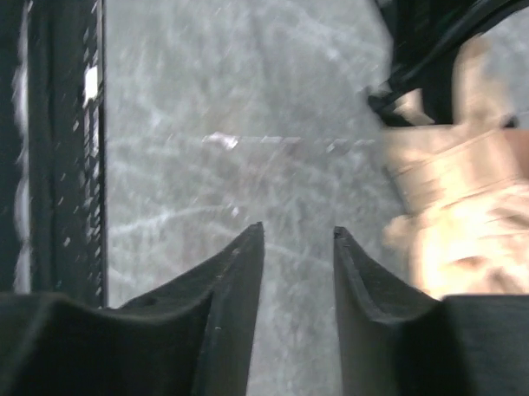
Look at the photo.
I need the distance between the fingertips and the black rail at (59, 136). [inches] 13.7
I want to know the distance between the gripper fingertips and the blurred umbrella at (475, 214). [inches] 4.6
